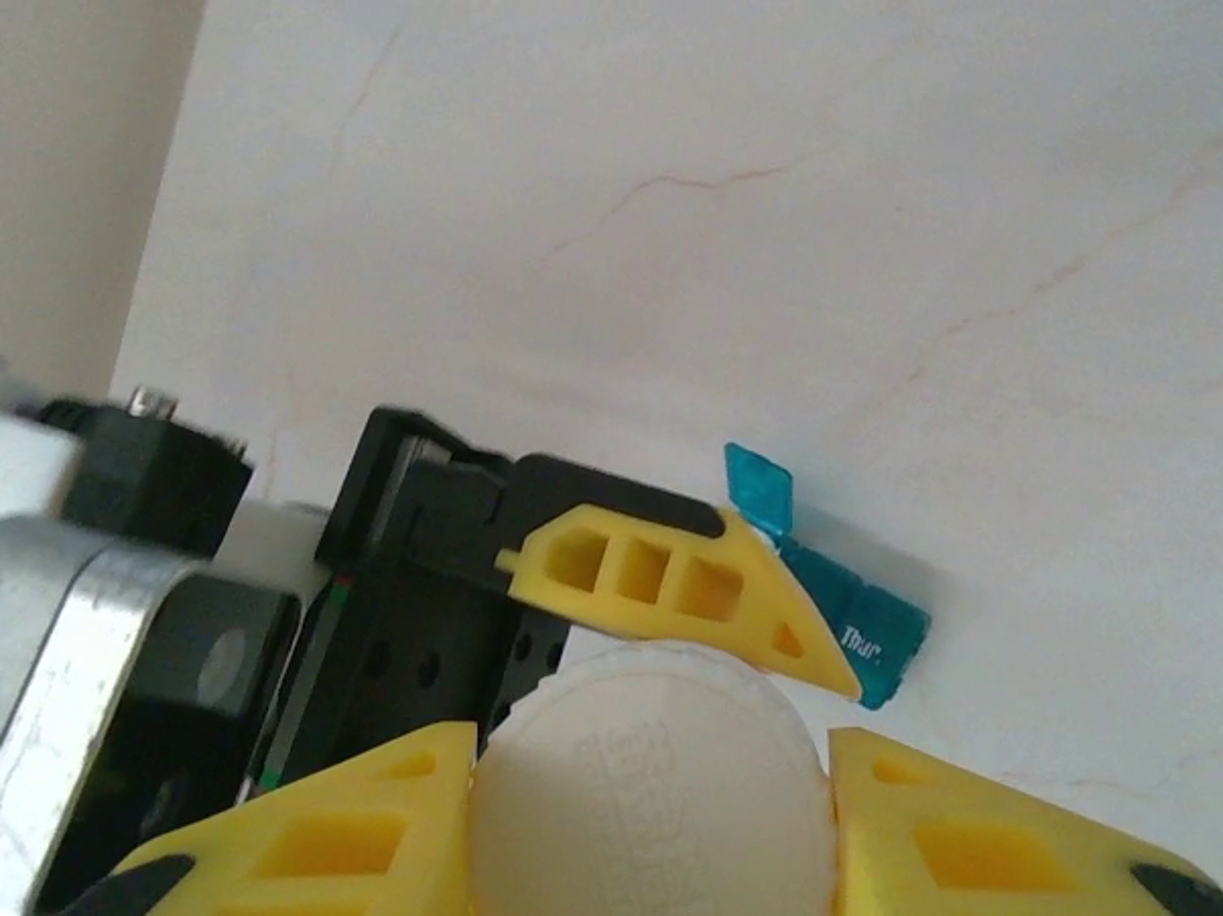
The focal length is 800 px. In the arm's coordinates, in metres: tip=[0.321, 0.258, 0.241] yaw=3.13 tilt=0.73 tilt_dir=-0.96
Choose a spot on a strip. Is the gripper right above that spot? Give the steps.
Strip: pixel (850, 620)
Where the gripper would land: (657, 772)
Error right in the image ~ -0.027 m, after correcting for the viewing angle (in raw pixels, the point is right of the landing spot)
Error up in the image ~ 0.007 m
Image right, in the arm's axes = (cos(yaw), sin(yaw)) = (cos(3.13), sin(3.13)) = (-1.000, 0.012)
Image up, in the arm's axes = (-sin(yaw), cos(yaw)) = (-0.012, -1.000)
Move = error right * image right + error up * image up = -0.027 * (-1.000, 0.012) + 0.007 * (-0.012, -1.000) = (0.027, -0.007) m
Goal = tip + move = (0.321, 0.258) + (0.027, -0.007) = (0.348, 0.251) m
Length of the move = sqrt(0.027**2 + (-0.007)**2) = 0.028 m
Lined up (within 0.02 m)? 0.028 >= 0.02, so no
